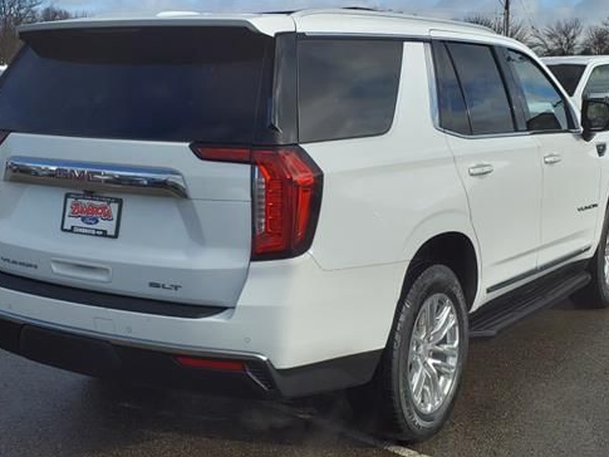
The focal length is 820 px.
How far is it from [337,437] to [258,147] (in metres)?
1.61

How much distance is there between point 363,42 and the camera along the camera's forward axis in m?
3.53

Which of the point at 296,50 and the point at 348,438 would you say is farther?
the point at 348,438

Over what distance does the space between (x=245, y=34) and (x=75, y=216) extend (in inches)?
39.6

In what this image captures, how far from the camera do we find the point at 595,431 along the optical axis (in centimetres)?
393

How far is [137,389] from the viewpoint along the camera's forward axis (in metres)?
4.51

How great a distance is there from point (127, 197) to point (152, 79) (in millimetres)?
483

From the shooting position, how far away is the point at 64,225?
3338 mm

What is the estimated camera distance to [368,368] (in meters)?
3.33

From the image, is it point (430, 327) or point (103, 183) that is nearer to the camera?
point (103, 183)

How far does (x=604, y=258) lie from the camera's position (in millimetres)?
5828

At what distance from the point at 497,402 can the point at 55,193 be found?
2.47 meters

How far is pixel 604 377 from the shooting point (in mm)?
4645

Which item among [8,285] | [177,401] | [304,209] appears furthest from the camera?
[177,401]

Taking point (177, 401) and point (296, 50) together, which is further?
point (177, 401)

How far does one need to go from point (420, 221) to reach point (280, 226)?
80cm

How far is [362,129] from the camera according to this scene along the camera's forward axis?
3.34m

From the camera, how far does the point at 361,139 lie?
3.30 metres

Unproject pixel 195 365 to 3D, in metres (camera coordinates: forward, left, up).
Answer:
(3.06, 0.41, -0.51)

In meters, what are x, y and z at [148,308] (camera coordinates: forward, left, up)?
(3.12, 0.59, -0.30)

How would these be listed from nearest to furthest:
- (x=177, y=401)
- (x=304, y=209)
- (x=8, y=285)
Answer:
(x=304, y=209) → (x=8, y=285) → (x=177, y=401)

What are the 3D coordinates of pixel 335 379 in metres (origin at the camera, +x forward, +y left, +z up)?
(3.23, -0.12, -0.59)
